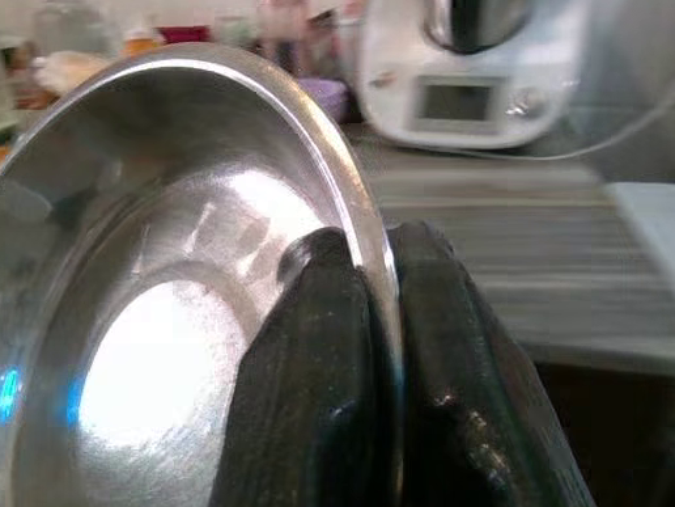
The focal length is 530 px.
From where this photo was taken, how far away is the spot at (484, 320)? Around 6.7 centimeters.
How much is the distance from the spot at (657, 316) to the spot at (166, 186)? Around 30.7 centimeters.
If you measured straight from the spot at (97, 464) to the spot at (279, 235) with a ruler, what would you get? Around 8.3 centimeters.
